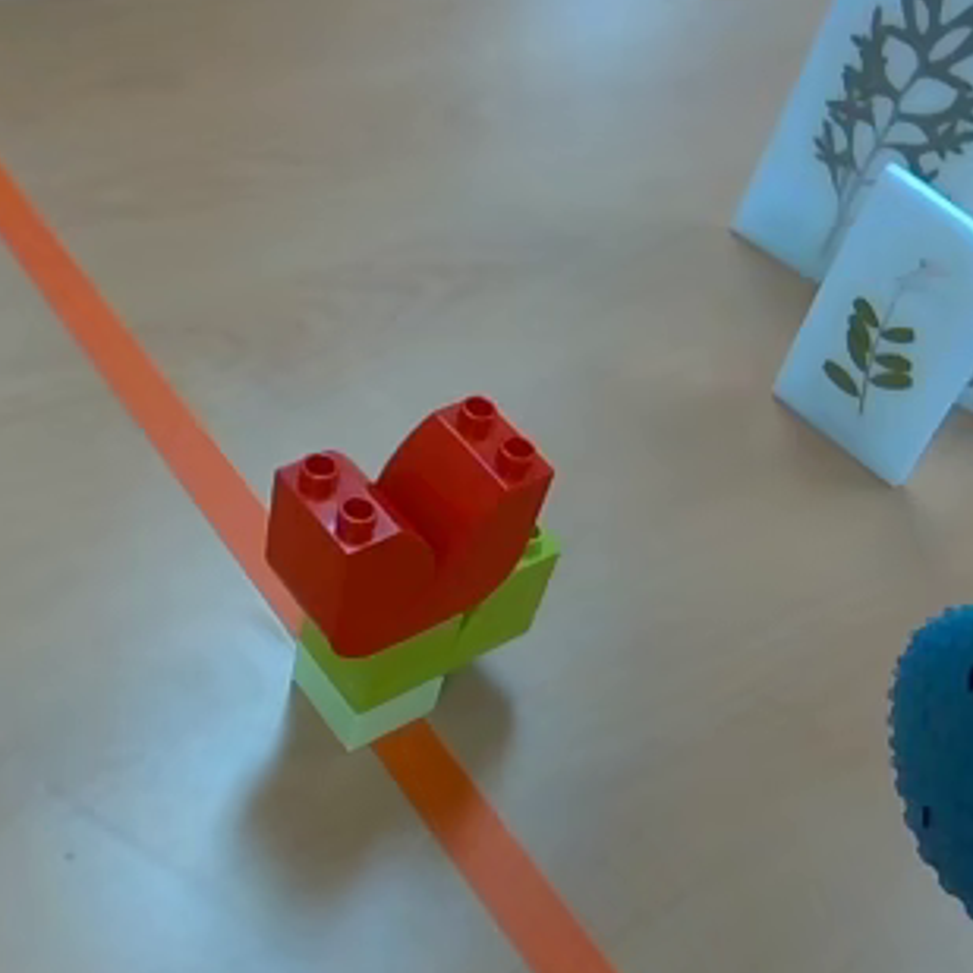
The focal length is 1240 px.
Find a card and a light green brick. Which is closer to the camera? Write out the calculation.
Card: pixel (921, 288), depth ≈ 41.8 cm
Light green brick: pixel (354, 728), depth ≈ 35.6 cm
Depths: 35.6 < 41.8
Answer: light green brick
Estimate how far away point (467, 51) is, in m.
0.624
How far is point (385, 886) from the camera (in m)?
0.339
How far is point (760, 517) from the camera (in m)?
0.441
